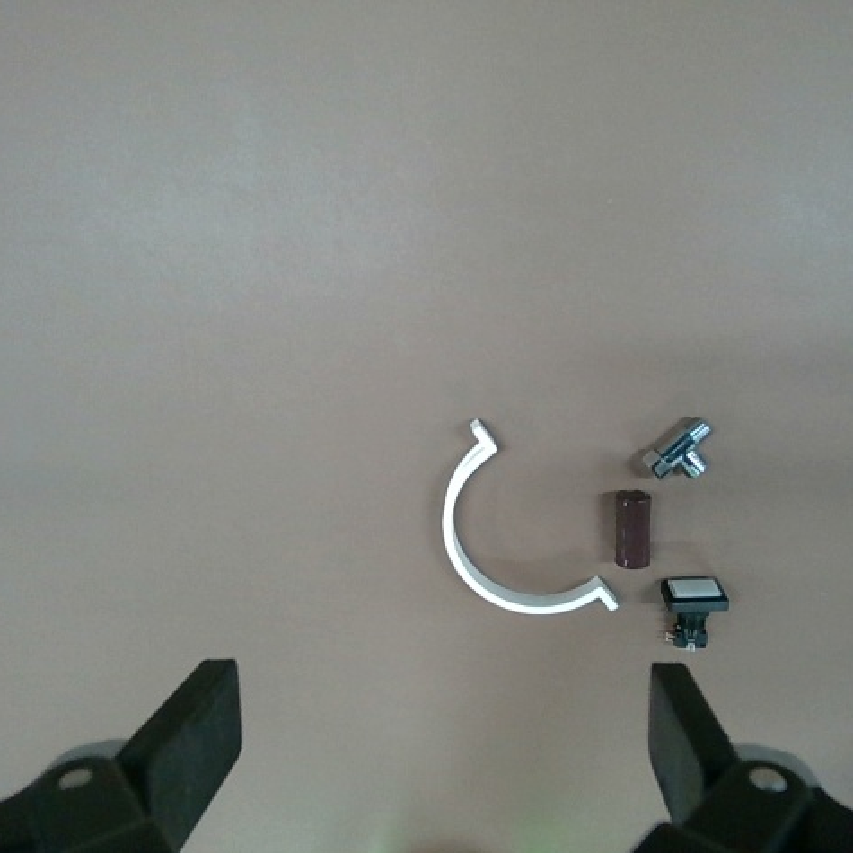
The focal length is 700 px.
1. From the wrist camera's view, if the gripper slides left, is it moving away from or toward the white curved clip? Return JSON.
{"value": "away from"}
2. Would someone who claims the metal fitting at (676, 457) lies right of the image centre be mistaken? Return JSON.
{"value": "no"}
